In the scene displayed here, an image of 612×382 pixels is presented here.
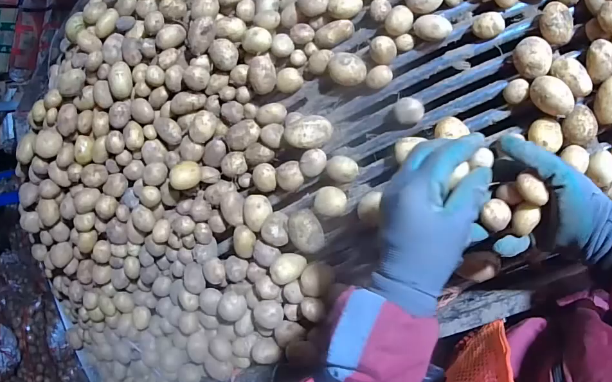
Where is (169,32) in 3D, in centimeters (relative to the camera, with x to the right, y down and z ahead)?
(-23.0, -25.9, 58.3)

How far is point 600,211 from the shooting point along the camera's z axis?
281 mm

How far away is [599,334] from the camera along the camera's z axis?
20.8cm

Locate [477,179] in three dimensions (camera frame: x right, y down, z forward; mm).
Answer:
(146, -12, 318)

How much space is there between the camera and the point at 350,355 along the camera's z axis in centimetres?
30.0

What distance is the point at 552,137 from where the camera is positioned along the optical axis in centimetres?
38.4

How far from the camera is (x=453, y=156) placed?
312mm

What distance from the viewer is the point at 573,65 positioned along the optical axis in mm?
368

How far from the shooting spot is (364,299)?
12.09 inches

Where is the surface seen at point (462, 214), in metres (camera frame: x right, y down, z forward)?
(0.126, 0.018, 0.303)

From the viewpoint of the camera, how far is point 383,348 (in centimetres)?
28.9

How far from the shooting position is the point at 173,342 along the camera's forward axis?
27.56 inches
